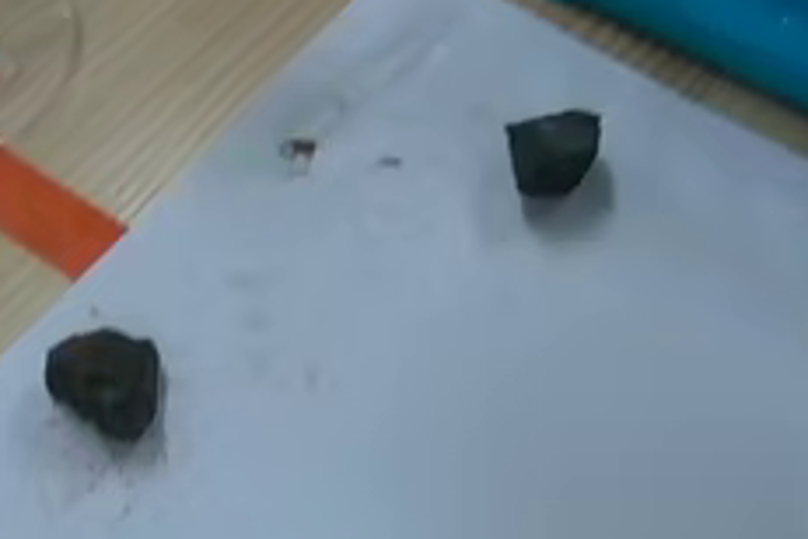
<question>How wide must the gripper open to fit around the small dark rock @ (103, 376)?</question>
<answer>approx. 2.4 cm</answer>
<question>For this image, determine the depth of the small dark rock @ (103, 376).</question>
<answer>approx. 29.8 cm</answer>
